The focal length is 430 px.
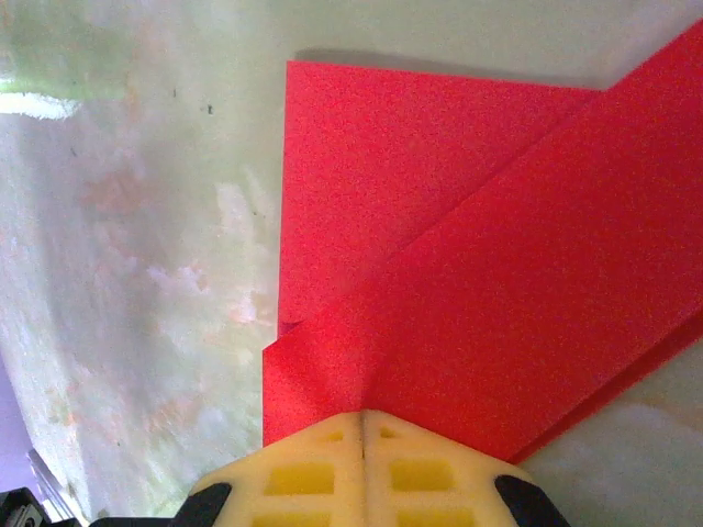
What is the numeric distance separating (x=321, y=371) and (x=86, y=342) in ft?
0.67

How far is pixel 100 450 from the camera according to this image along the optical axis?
28.7 centimetres

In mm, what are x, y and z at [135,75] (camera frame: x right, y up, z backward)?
(-64, 56, -124)

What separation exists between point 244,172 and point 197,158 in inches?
0.83

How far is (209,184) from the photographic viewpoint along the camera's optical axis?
0.11 meters

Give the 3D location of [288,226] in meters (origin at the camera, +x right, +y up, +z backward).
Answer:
(-0.014, 0.008, -0.092)

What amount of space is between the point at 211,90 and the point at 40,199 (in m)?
0.19

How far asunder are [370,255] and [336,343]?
0.073ft

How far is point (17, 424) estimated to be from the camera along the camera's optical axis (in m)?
0.60

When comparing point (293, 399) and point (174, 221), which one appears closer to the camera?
point (293, 399)

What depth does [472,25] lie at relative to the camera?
0.06 meters

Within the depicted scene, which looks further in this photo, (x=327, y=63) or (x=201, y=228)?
(x=201, y=228)

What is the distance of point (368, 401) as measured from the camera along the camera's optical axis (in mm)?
88

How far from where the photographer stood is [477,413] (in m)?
0.07

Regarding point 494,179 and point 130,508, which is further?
point 130,508

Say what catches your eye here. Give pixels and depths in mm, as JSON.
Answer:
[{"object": "paper", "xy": [461, 242], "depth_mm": 67}]

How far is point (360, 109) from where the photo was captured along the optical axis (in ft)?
0.24

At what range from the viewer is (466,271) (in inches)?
2.65
